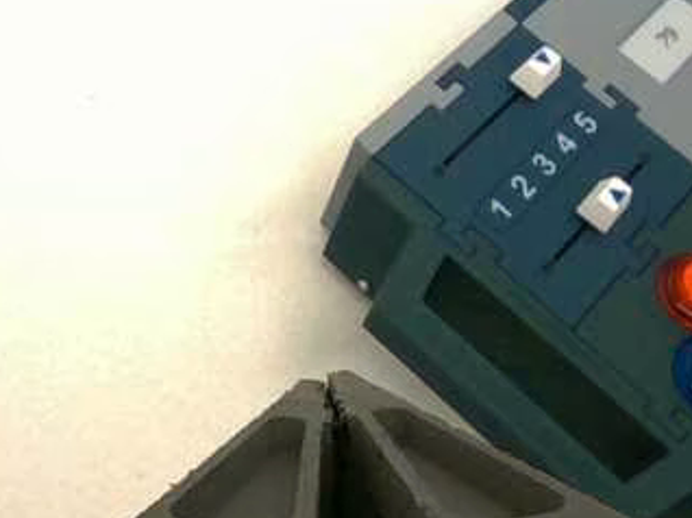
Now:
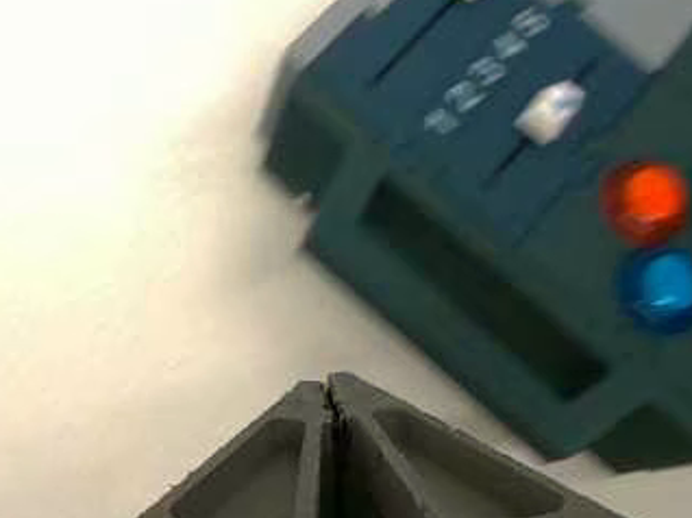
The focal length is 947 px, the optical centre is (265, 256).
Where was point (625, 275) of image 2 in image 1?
[681, 360]
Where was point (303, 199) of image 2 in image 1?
[362, 286]
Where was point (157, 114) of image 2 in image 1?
[226, 201]
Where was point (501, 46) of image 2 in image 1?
[557, 143]
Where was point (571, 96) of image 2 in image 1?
[626, 190]
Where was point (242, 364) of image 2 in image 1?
hidden
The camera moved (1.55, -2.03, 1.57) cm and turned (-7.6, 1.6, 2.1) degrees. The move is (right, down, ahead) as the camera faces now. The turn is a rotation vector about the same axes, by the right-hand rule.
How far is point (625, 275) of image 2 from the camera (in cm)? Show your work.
Same point in image 1: (681, 360)
Lens distortion: small
Corrected for the turn = (681, 360) rotated by (7.6, -1.6, -2.1) degrees = (649, 219)
Disparity in y = 219 - 275 = -56 px
Pixels from centre = 219 - 256 = -37 px
Depth = (focal length · move down - pixels from centre · move ahead) / disparity = (947 · (-2.03) - (-37) · 1.57) / (-56) = (-1922.41 - (-58.09)) / (-56) = -1864.32 / (-56) = 33.3 cm
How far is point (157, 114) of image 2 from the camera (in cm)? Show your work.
Same point in image 1: (226, 201)
Lens distortion: small
Corrected for the turn = (226, 201) rotated by (7.6, -1.6, -2.1) degrees = (194, 75)
Disparity in y = 75 - 114 = -39 px
Pixels from centre = 75 - 256 = -181 px
Depth = (focal length · move down - pixels from centre · move ahead) / disparity = (947 · (-2.03) - (-181) · 1.57) / (-39) = (-1922.41 - (-284.17)) / (-39) = -1638.24 / (-39) = 42.0 cm
